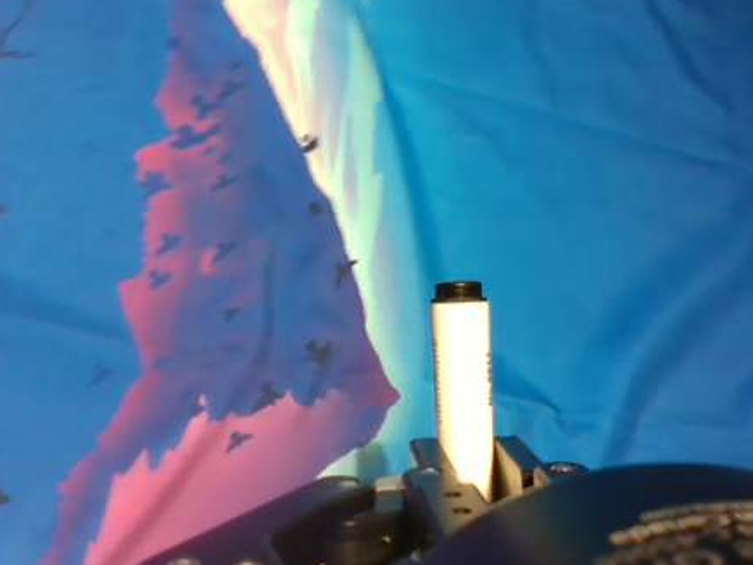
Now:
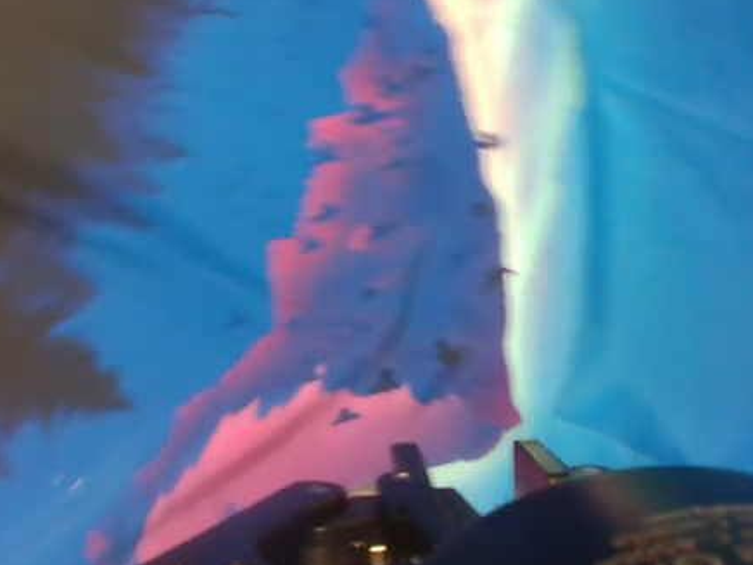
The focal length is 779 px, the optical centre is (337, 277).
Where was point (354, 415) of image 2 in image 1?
[246, 436]
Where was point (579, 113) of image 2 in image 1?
[382, 104]
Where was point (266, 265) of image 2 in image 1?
[120, 308]
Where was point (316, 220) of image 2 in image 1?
[161, 251]
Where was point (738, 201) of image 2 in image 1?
[530, 161]
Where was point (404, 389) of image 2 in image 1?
[287, 397]
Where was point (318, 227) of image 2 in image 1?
[164, 258]
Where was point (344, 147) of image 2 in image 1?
[173, 173]
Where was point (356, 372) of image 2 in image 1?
[237, 393]
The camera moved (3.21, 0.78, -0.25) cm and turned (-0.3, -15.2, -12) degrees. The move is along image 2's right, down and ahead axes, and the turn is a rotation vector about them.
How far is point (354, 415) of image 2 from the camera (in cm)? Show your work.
Match in image 1: (246, 436)
Lens distortion: small
Without the rotation = (246, 436) rotated by (0.3, 15.2, 12) degrees = (422, 431)
Disparity in x = 422 − 354 = 68 px
Pixels from centre = 422 − 337 = 85 px
Depth = (focal length × move right − pixels from centre × move ahead) / disparity = (779 × 3.21 − 85 × (-0.25)) / 68 = (2500.59 − (-21.25)) / 68 = 2521.84 / 68 = 37.1 cm
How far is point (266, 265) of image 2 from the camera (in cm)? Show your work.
Match in image 1: (120, 308)
Lens distortion: small
Without the rotation = (120, 308) rotated by (0.3, 15.2, 12) degrees = (329, 280)
Disparity in x = 329 − 266 = 63 px
Pixels from centre = 329 − 337 = -8 px
Depth = (focal length × move right − pixels from centre × move ahead) / disparity = (779 × 3.21 − (-8) × (-0.25)) / 63 = (2500.59 − 2) / 63 = 2498.59 / 63 = 39.7 cm
